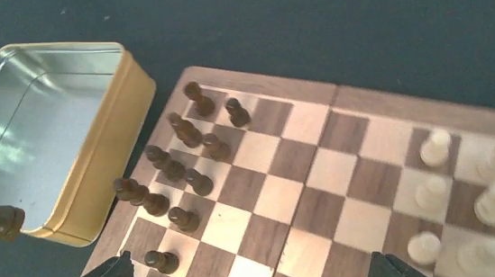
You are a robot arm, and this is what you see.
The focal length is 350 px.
From this vantage point, how far off is the pale chessmen at pixel (435, 151)?
A. 5 inches
B. 15 inches
C. 27 inches
D. 9 inches
=> D
distance camera the dark brown chessmen at pixel (204, 103)
A. 24 inches
B. 11 inches
=> B
How far is the pale chessmen at pixel (435, 151) from the dark brown chessmen at pixel (204, 103)?
A. 3 inches
B. 4 inches
C. 7 inches
D. 2 inches
=> C
What is the distance between the camera and the board?
A. 6 inches
B. 9 inches
=> B
